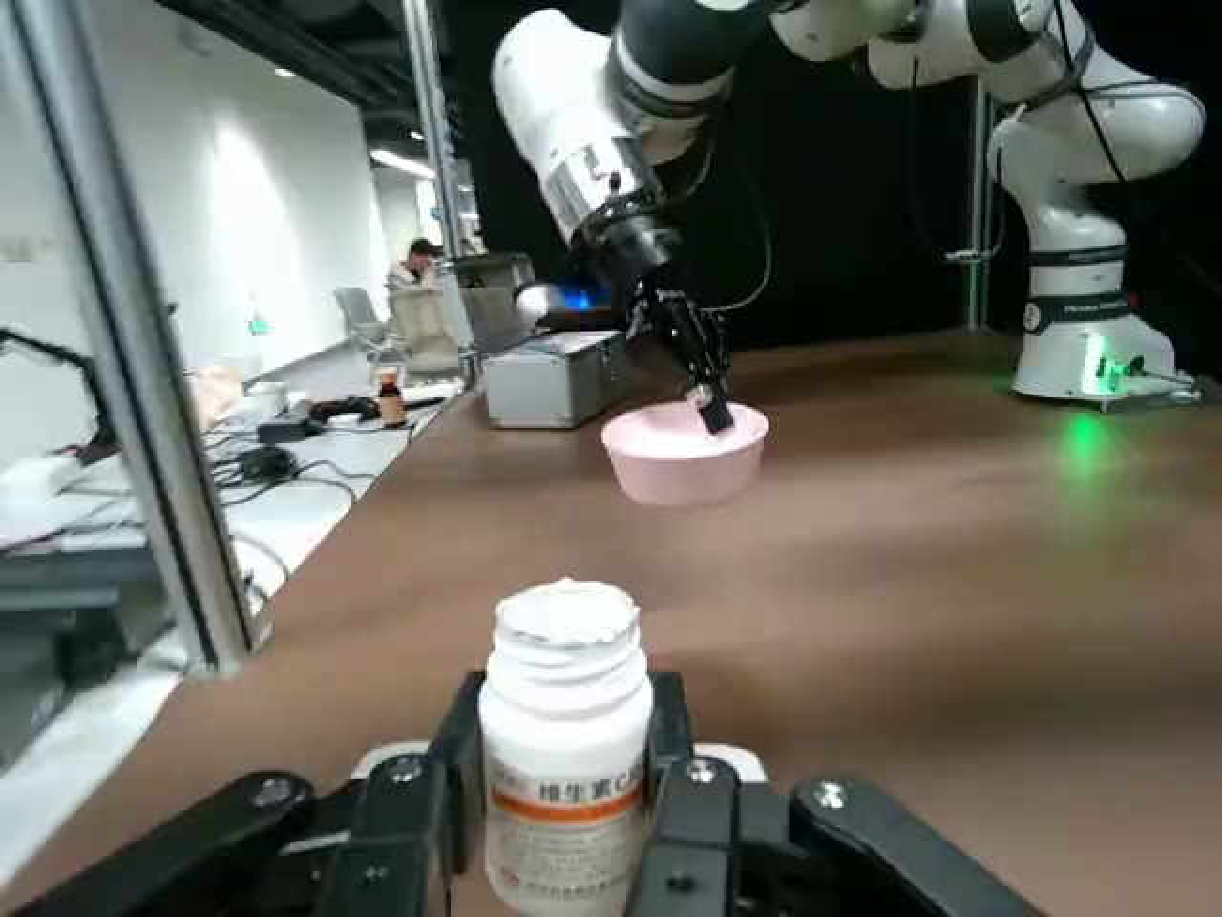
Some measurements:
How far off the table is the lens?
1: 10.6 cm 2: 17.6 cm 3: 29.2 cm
3
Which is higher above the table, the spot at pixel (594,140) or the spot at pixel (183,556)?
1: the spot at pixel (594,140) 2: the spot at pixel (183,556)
1
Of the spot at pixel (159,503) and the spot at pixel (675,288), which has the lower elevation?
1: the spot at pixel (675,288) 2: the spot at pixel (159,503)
2
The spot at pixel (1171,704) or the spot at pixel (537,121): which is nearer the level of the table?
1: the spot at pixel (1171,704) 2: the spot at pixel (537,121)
1
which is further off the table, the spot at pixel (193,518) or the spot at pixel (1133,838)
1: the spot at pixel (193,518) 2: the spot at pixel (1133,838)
1
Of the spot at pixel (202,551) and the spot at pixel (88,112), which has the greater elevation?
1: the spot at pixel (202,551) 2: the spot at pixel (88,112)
2
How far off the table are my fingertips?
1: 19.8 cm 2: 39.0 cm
1
